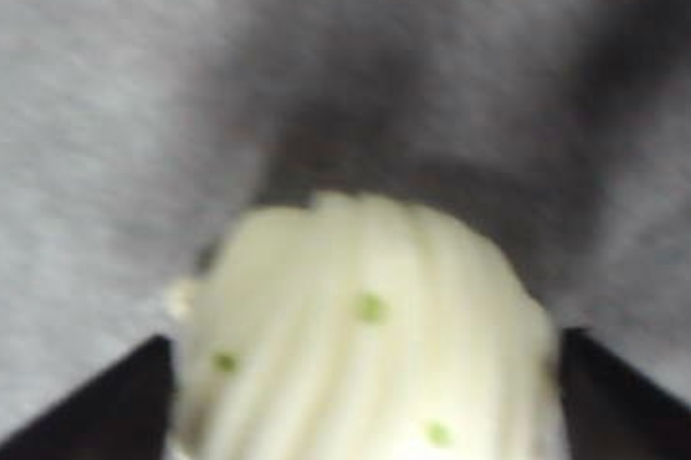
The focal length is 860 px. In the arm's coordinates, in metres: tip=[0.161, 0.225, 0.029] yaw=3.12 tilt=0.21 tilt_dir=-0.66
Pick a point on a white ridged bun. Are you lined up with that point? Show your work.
White ridged bun: at (365, 422)
Going straight down, the gripper lands at: (369, 362)
Offset right in the picture ≈ 0.004 m
Offset up in the picture ≈ 0.006 m (as if seen from straight overhead; perspective puts the point's pixel below the landing spot)
Picture right, in the arm's axes = (cos(yaw), sin(yaw)) = (cos(3.12), sin(3.12)) = (-1.000, 0.022)
Picture up, in the arm's axes = (-sin(yaw), cos(yaw)) = (-0.022, -1.000)
Move = offset right · picture right + offset up · picture up = 0.004 · (-1.000, 0.022) + 0.006 · (-0.022, -1.000) = (-0.004, -0.006) m
Target = tip + move = (0.161, 0.225) + (-0.004, -0.006) = (0.157, 0.219) m
Length of the move = √((-0.004)² + (-0.006)²) = 0.007 m
Lined up (within 0.02 m)? 0.007 < 0.02, so yes
